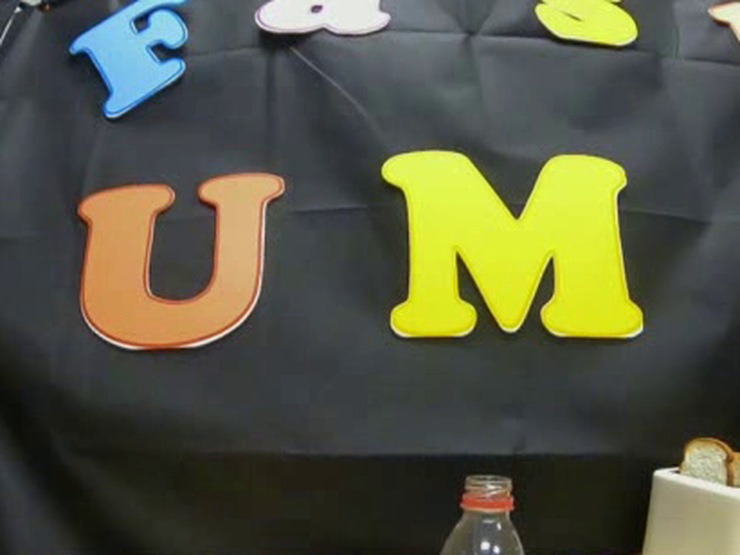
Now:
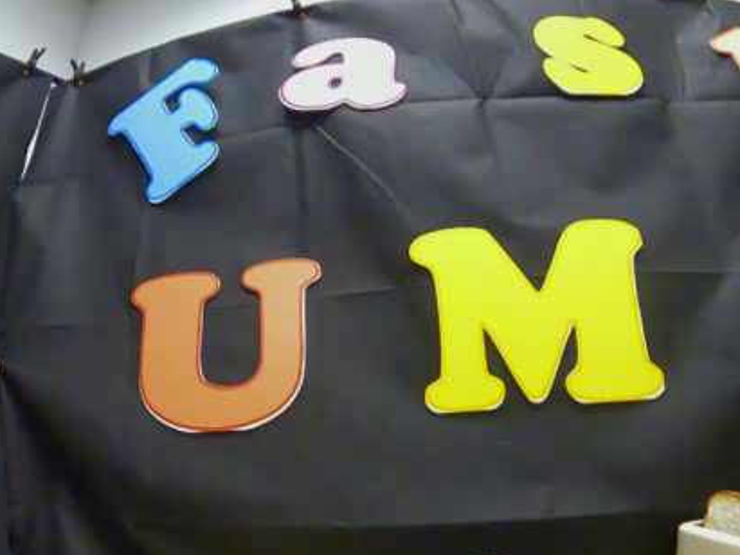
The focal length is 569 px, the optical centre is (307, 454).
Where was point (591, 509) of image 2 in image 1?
[562, 447]
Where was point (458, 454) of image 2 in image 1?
[422, 382]
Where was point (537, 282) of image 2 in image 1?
[516, 209]
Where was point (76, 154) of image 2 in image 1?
[34, 74]
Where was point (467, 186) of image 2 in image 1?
[447, 113]
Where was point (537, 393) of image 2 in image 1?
[510, 322]
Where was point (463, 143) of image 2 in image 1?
[446, 72]
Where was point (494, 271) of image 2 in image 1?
[470, 195]
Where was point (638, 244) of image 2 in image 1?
[622, 182]
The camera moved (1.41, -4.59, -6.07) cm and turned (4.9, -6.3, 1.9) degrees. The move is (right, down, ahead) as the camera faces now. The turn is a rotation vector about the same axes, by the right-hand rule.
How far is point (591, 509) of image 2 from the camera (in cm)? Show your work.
Match in image 1: (562, 447)
Lens distortion: too large to triangulate
Depth: about 67.3 cm
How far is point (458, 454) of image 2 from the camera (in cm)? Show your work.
Match in image 1: (422, 382)
Lens distortion: too large to triangulate
Depth: about 70.9 cm
